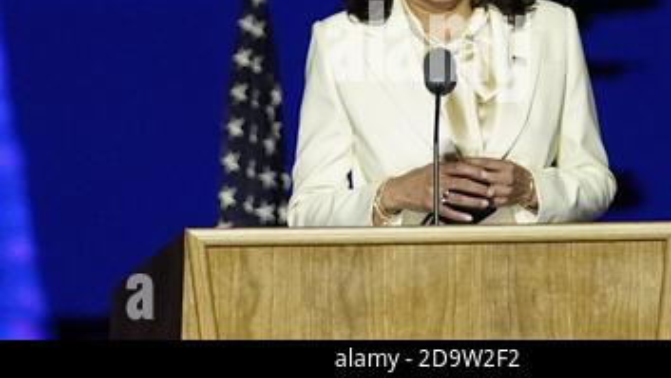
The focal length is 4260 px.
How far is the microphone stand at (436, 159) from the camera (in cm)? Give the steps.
Edge pixels: (437, 95), (436, 225)
Real span parallel to the image plane ≈ 18.8 cm
Span in pixels = √((437 − 436)² + (225 − 95)²) = 130 px
Depth = focal length × real span / span in pixels = 4260 × 18.8 / 130 = 616.1 cm
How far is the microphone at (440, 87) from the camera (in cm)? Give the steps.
Edge pixels: (439, 46), (439, 222)
Real span parallel to the image plane ≈ 25.2 cm
Span in pixels = 222 − 46 = 176 px
Depth = focal length × real span / span in pixels = 4260 × 25.2 / 176 = 610.0 cm
